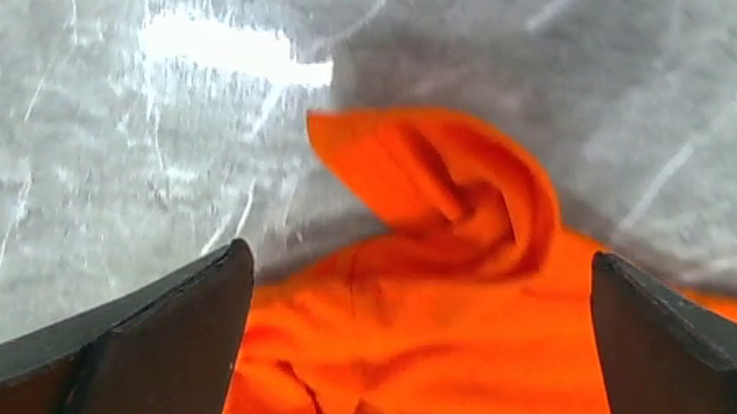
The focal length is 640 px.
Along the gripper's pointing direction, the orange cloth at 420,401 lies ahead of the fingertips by 16 millimetres.
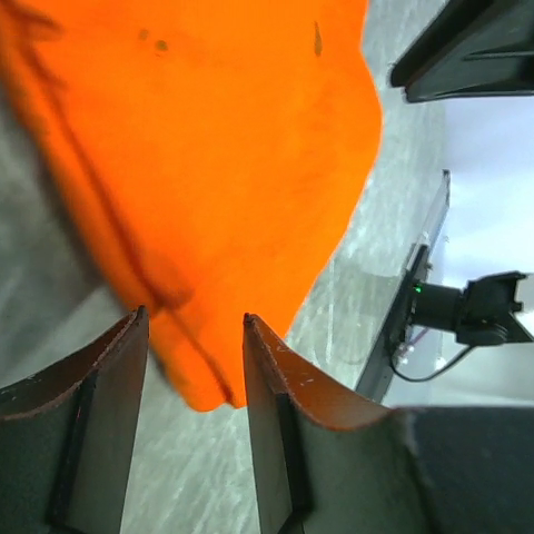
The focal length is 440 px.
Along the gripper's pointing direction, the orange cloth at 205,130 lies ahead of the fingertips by 62 millimetres.
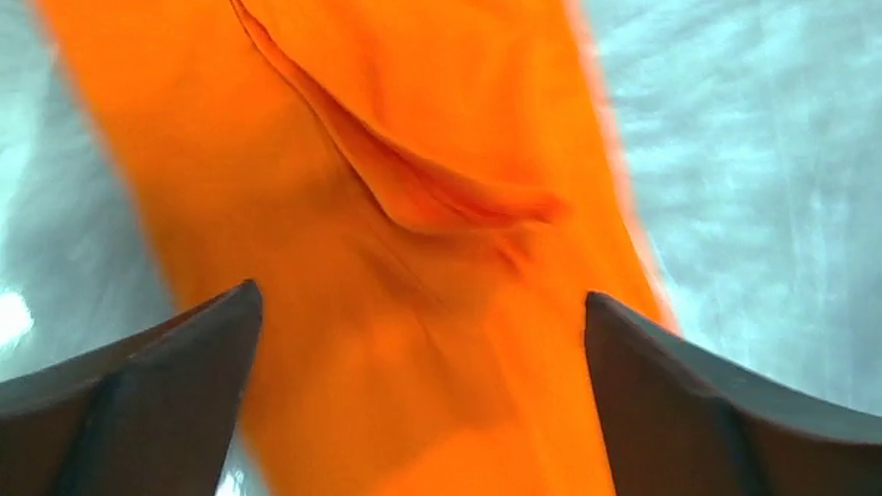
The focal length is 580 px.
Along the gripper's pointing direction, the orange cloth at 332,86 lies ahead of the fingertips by 81 millimetres.
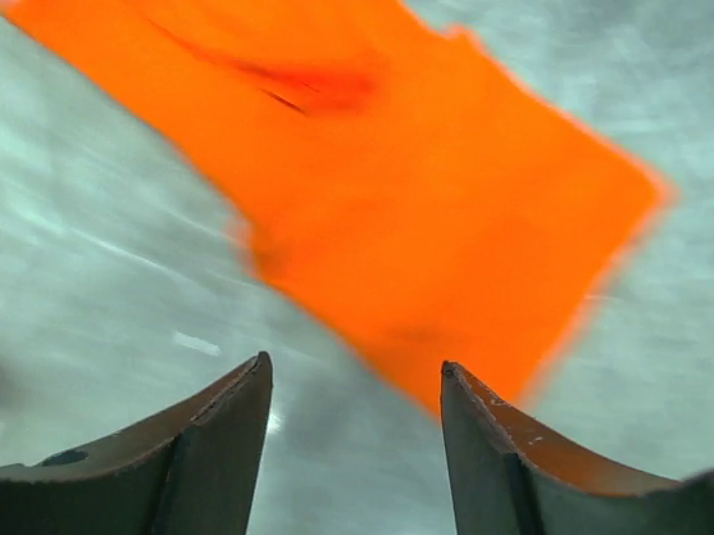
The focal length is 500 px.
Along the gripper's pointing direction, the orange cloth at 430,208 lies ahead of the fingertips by 166 millimetres.
